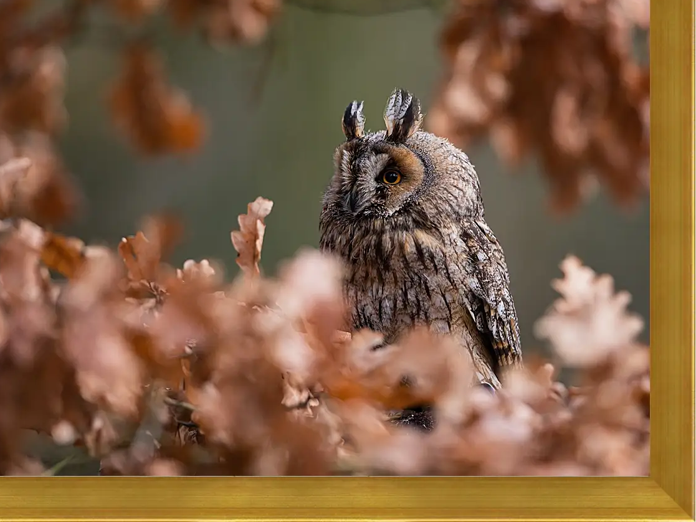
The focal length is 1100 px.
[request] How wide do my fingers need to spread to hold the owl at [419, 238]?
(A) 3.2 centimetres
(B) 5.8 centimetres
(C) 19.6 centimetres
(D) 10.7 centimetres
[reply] (D) 10.7 centimetres
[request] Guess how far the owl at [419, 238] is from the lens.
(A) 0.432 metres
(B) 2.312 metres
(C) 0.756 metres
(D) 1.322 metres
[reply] (C) 0.756 metres
